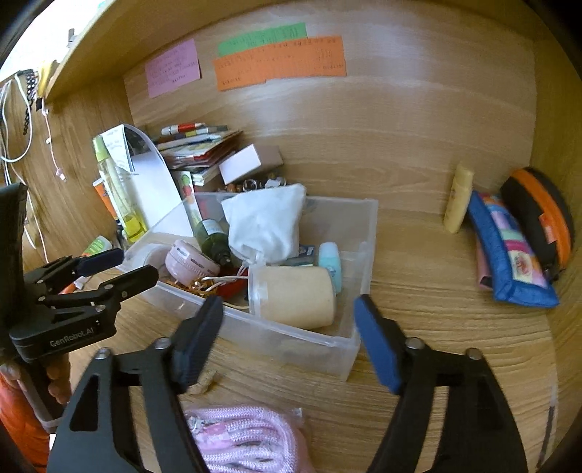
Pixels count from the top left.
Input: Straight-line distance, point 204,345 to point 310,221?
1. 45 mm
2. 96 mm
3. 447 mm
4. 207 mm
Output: 4.
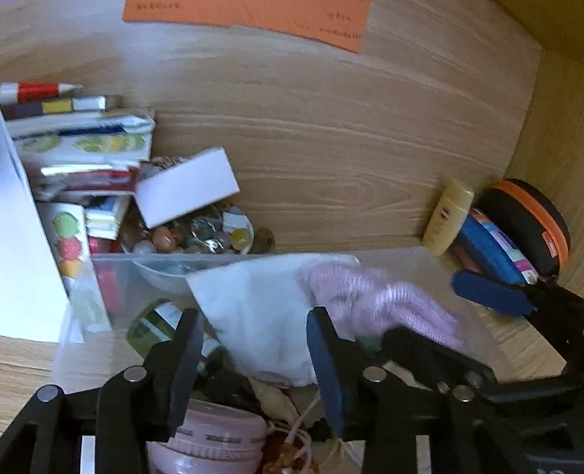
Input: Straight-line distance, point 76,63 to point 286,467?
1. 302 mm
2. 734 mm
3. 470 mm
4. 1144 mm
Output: 1.
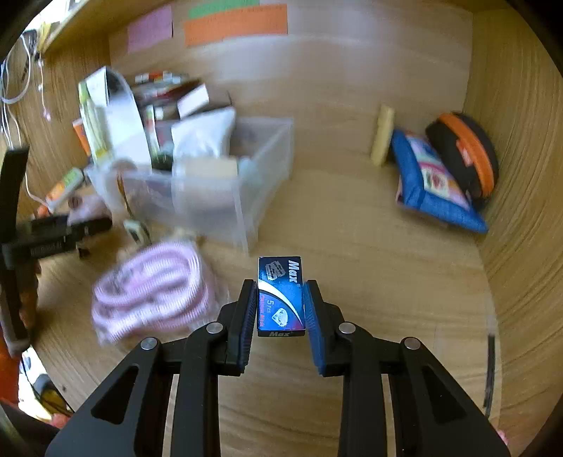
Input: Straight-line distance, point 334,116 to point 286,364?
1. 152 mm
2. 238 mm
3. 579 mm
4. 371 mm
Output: 4.
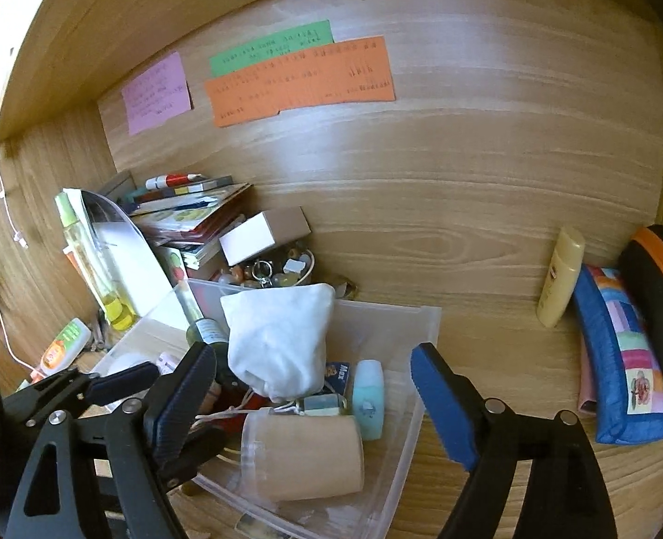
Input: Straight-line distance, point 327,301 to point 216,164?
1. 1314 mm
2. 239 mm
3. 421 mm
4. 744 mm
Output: 2.
